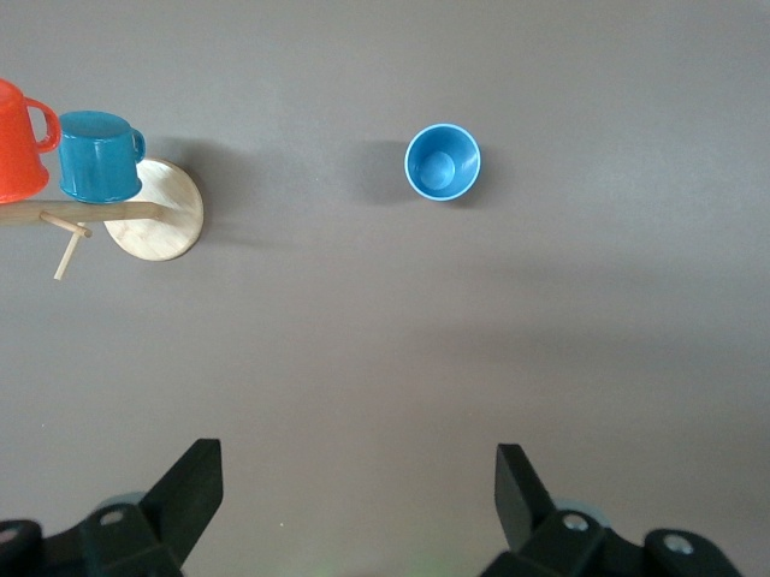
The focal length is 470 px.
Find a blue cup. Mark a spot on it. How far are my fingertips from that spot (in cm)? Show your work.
Where the fingertips would meet: pixel (359, 469), depth ≈ 16.4 cm
Blue cup: pixel (100, 149), depth ≈ 44.1 cm
Forward = object depth − fingertip depth = 44.1 − 16.4 = 27.7 cm
Right of the fingertips ≈ -26.5 cm
Down from the fingertips ≈ -20.0 cm
Straight-line distance = √(forward² + right² + down²) = √(27.7² + (-26.5)² + (-20.0)²) = 43.2 cm
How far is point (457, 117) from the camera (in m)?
0.570
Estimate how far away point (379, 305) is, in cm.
61.6
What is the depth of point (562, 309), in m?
0.610
